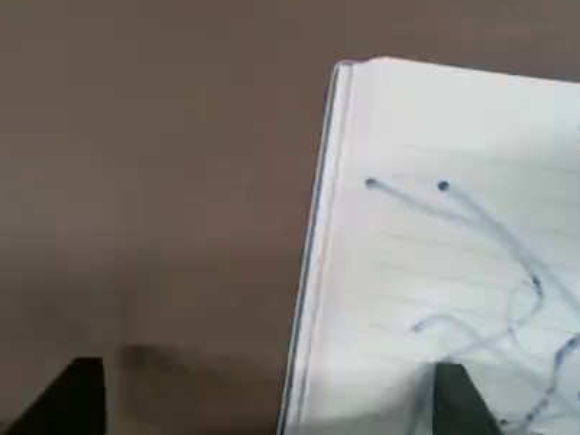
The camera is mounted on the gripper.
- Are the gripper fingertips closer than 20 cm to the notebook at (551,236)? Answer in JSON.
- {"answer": true}
